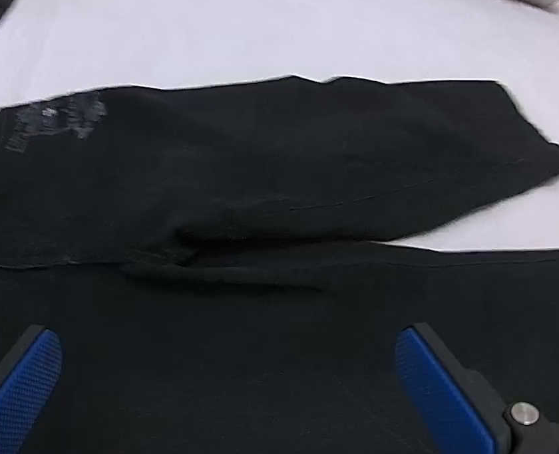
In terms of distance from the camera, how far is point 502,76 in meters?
0.552

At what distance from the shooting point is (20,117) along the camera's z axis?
33.3 cm

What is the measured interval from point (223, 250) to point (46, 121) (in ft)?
0.753

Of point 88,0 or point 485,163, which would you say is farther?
point 88,0

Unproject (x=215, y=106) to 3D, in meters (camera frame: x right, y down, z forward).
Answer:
(-0.059, -0.115, 0.375)

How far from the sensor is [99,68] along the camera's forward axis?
1.519ft

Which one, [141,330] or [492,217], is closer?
[141,330]

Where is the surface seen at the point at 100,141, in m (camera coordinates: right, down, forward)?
(-0.162, -0.078, 0.341)

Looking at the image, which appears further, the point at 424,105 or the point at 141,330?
the point at 424,105

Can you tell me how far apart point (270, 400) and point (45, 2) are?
0.799 meters

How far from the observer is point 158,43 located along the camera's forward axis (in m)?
0.509

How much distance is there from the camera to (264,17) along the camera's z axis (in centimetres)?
57.6

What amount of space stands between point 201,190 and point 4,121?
0.219 meters

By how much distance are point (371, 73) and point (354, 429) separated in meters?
0.433

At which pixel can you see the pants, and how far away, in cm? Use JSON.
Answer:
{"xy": [226, 213], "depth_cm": 29.0}

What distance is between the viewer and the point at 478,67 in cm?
55.5

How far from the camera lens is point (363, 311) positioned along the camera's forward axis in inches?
10.08

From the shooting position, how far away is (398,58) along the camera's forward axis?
0.534 meters
